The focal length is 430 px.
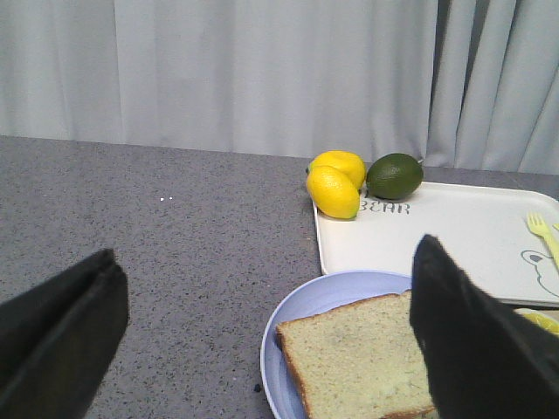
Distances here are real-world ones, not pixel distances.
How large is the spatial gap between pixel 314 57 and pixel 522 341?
64.9 centimetres

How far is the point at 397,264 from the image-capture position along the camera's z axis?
0.50 meters

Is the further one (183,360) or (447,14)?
(447,14)

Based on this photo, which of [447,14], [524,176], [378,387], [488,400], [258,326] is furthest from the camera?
[524,176]

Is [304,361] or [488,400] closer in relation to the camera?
[488,400]

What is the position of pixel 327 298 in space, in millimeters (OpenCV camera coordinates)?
(45, 103, 411)

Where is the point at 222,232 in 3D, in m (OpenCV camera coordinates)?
(-0.071, 0.052, 0.526)

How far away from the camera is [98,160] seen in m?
0.67

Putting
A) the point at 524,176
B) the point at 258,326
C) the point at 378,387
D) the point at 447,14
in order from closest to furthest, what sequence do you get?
the point at 378,387 < the point at 258,326 < the point at 447,14 < the point at 524,176

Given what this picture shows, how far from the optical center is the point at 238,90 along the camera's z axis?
69.6 centimetres

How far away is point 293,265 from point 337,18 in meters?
0.39

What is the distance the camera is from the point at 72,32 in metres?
0.64

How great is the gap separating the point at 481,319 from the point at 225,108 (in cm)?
66.3

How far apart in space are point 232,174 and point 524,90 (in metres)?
0.50

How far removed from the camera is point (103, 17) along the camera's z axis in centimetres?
62.6

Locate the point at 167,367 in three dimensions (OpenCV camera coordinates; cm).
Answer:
(-9.1, 14.3, 34.6)

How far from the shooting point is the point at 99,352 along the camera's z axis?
8.8cm

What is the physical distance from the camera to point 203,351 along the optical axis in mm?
364

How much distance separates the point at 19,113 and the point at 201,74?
1.001 ft

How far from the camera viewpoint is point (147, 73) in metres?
0.67

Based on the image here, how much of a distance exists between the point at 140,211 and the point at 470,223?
1.462 ft

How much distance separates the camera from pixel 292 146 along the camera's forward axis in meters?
0.76

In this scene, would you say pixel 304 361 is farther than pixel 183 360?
No
